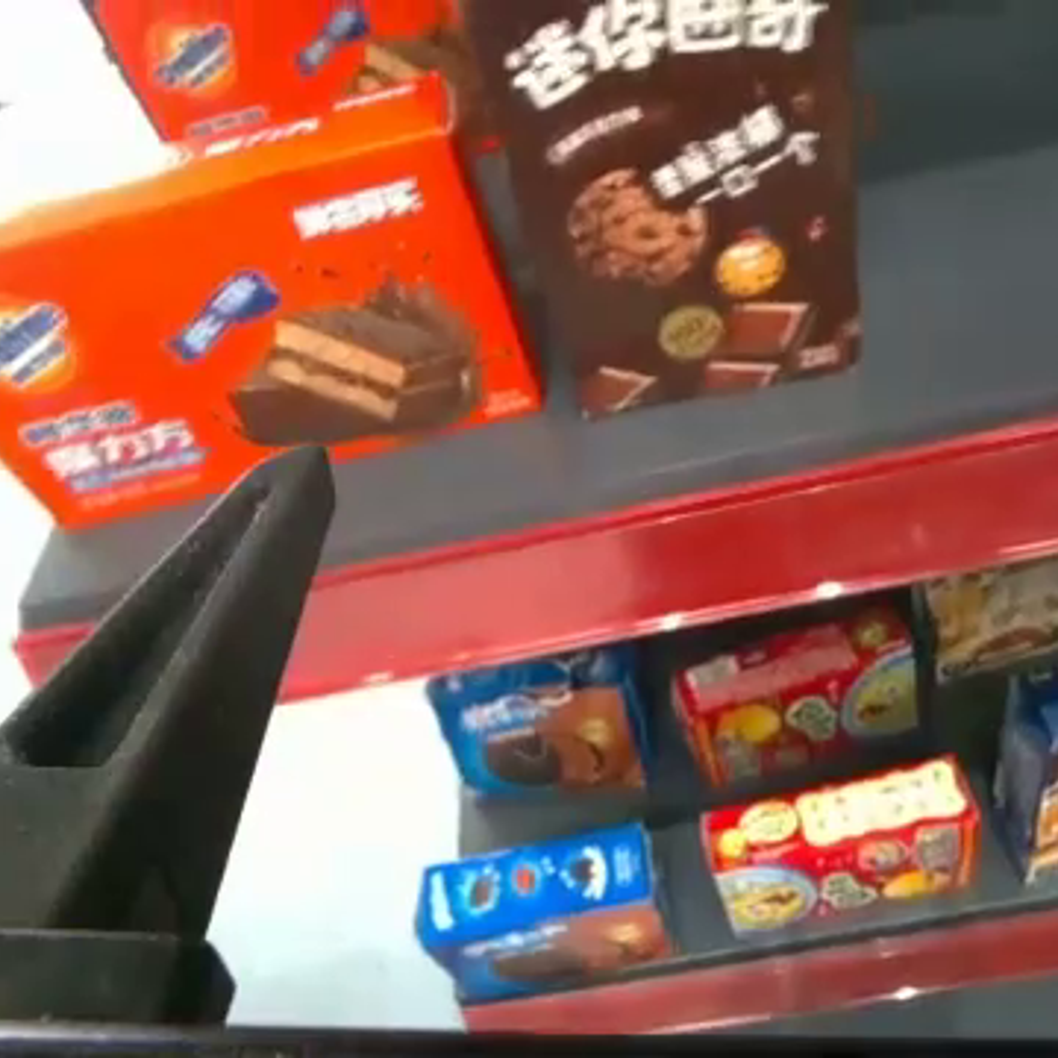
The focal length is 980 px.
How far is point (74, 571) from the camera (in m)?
0.305
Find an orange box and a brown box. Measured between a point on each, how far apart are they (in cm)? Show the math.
Orange box: pixel (213, 312), depth: about 27.5 cm
Brown box: pixel (671, 119), depth: about 23.3 cm
Difference across the image: about 13.2 cm
Depth difference = 27.5 - 23.3 = 4.2 cm
Distance = sqrt(difference across the image^2 + depth difference^2) = sqrt(13.2^2 + 4.2^2) = 13.9 cm
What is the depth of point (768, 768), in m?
0.636
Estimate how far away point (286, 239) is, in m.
0.262
